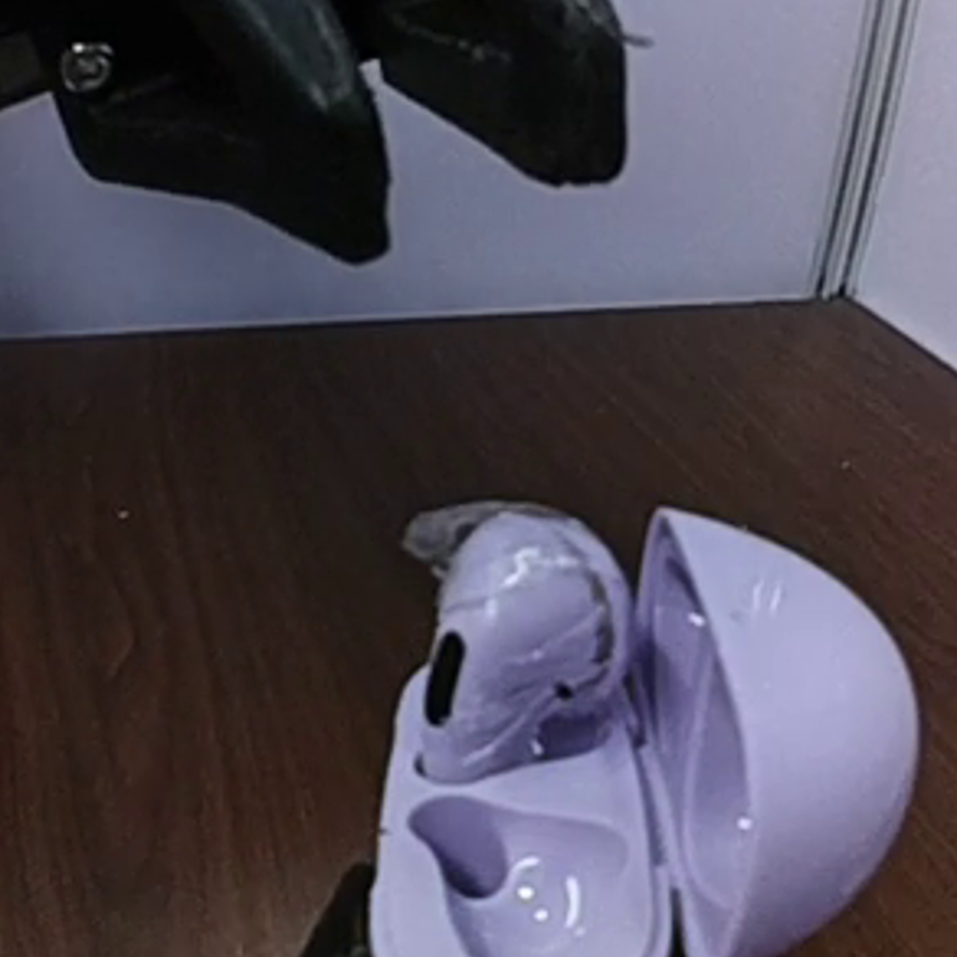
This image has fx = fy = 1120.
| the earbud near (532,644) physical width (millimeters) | 15 |
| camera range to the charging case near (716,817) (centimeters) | 6.9 |
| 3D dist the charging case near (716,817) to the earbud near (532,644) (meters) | 0.019 |
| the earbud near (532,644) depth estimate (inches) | 3.2 |
